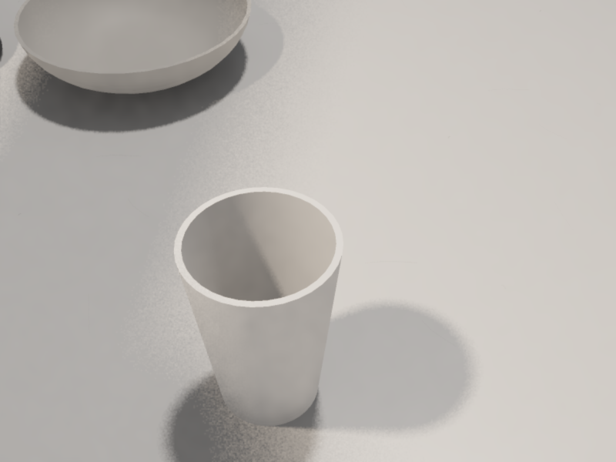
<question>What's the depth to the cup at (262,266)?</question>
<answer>14.9in</answer>
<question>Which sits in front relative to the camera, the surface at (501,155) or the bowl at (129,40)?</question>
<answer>the surface at (501,155)</answer>
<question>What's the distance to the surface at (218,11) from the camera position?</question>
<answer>25.2in</answer>
